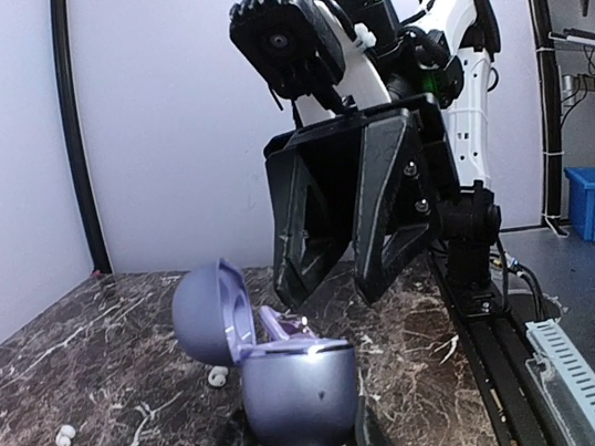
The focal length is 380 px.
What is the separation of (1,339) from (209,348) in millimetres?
700

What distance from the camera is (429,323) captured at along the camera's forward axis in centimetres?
44.4

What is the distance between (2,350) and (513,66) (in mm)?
1037

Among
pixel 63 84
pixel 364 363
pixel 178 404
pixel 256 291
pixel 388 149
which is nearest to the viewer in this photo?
pixel 388 149

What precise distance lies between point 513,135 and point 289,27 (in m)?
0.67

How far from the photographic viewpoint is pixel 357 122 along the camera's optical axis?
0.18 meters

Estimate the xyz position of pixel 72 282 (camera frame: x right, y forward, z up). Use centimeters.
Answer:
(-50.7, 74.6, -13.5)

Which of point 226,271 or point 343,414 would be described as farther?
point 226,271

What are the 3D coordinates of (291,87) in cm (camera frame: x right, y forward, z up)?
(-0.3, 16.3, 6.0)

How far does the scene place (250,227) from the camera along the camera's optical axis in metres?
0.77

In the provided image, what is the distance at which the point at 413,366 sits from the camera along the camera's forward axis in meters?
0.37

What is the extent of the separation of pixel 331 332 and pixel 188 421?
0.684 feet

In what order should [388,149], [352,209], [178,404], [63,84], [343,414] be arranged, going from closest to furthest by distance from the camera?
[343,414] < [388,149] < [352,209] < [178,404] < [63,84]

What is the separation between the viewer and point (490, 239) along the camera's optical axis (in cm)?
44.2

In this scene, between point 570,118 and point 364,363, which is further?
point 570,118

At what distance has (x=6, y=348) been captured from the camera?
0.47 metres

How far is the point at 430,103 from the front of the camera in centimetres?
16.7

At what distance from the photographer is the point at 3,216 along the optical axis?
56.4 centimetres

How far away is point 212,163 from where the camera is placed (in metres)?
0.74

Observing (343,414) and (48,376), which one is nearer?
(343,414)

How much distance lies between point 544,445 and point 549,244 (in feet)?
1.51

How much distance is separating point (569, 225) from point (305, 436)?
0.81 meters

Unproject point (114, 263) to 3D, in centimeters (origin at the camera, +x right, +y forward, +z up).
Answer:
(-45.0, 85.8, -10.1)
